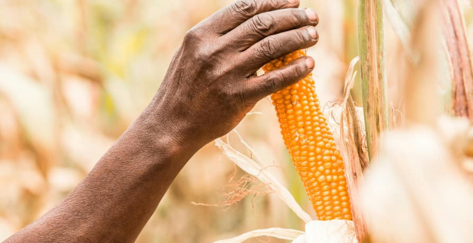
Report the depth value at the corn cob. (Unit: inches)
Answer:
Its depth is about 26.0 inches.
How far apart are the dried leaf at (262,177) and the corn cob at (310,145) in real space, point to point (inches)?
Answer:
Straight line: 4.2 inches.
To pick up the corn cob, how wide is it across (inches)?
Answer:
That'd be about 1.6 inches.
